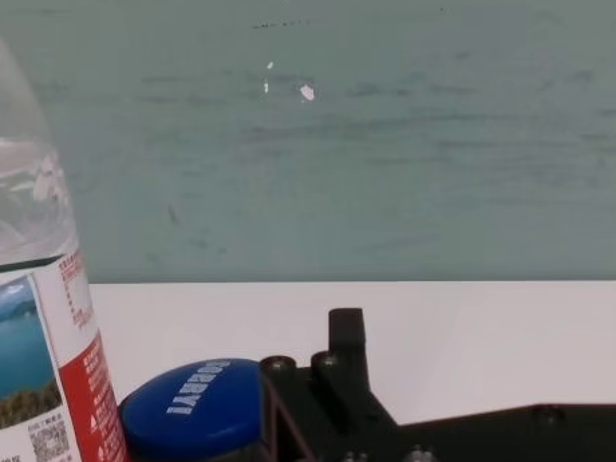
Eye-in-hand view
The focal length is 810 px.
The actual distance between the button at column 202, row 415 and the point at column 291, row 265 is close to 23.7 centimetres.
The point at column 259, row 32 appears at a camera distance of 49.0 centimetres.
The distance from the camera to the point at column 268, row 60 is 49.5 centimetres.
The button at column 202, row 415 is at a depth of 31.3 centimetres.
Of the point at column 26, row 354 and the point at column 291, row 265, the one nearer the lens is the point at column 26, row 354.
The range from the camera to the point at column 352, row 134 is 49.6 centimetres.
Relative to the camera, the point at column 575, row 135 sits at a depth of 45.7 centimetres.
The z-distance from the camera to the point at column 99, row 26 is 52.0 centimetres.
